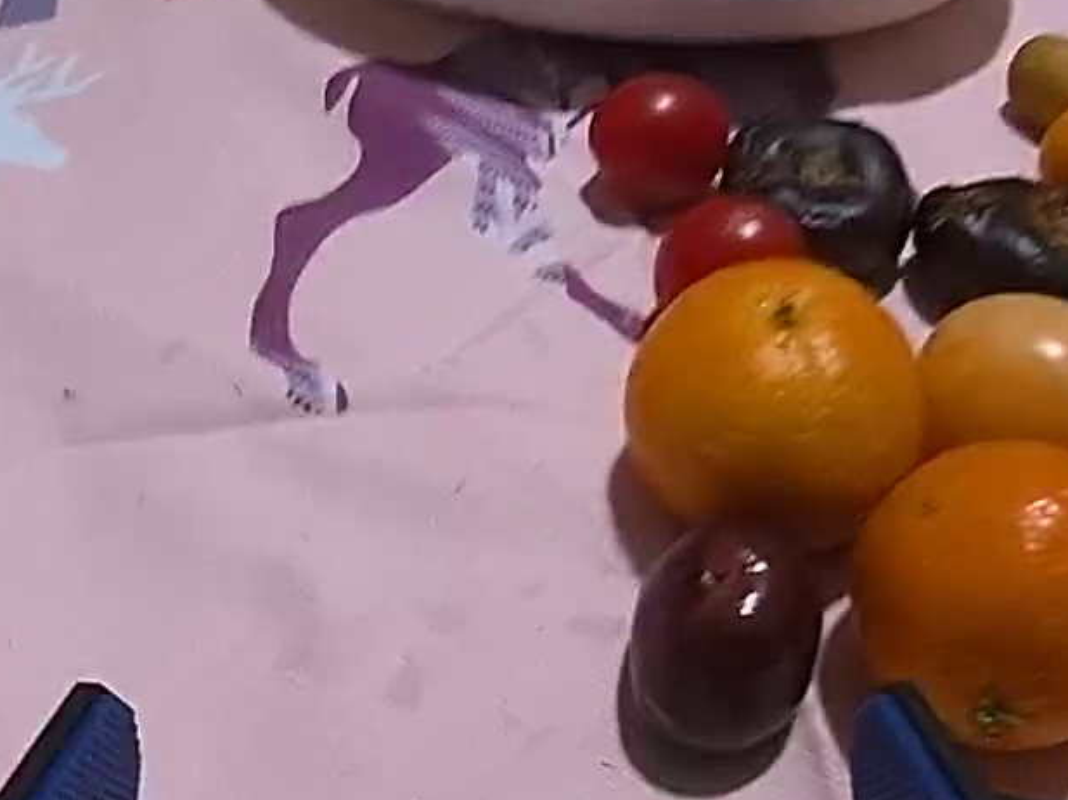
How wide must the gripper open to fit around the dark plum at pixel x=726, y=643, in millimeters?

25 millimeters.

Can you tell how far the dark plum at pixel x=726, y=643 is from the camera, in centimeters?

14 centimeters.

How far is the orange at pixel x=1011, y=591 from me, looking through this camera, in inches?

5 inches.

